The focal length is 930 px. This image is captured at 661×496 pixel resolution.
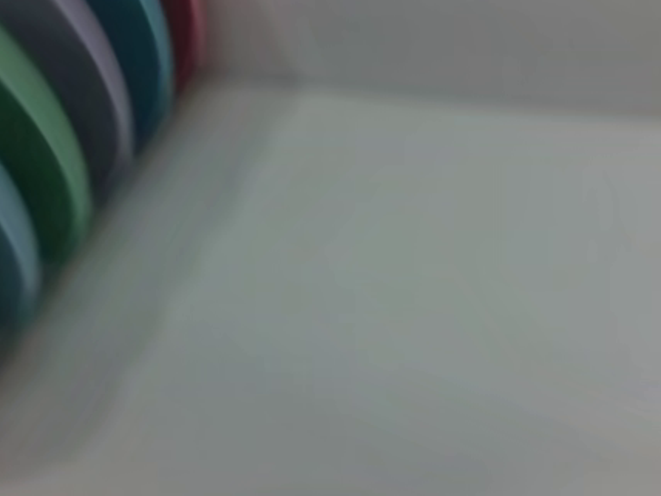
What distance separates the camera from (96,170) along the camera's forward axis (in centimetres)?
36.5

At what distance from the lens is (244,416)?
0.361 metres

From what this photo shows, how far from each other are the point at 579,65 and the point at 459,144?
0.210ft

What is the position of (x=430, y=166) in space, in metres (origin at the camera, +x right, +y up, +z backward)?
(0.045, 0.037, -0.417)

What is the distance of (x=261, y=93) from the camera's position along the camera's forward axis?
18.78 inches

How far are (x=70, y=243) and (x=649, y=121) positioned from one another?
0.790 feet

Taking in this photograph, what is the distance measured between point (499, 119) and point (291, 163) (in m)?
0.100

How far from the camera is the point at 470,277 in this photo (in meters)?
0.370

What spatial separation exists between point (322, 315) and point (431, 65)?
126 mm

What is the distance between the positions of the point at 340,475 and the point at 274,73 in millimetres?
214

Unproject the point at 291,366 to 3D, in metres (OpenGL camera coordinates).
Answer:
(-0.015, -0.047, -0.368)

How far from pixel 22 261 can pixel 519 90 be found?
0.219 meters

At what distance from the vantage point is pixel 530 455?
0.319 m

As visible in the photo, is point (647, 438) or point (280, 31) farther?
point (280, 31)

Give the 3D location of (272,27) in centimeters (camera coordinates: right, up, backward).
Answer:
(-2.7, 10.3, -43.7)

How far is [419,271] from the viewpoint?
0.379 meters

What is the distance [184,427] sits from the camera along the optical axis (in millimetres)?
366

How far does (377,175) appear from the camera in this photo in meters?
0.424

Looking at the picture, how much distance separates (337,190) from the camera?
424mm
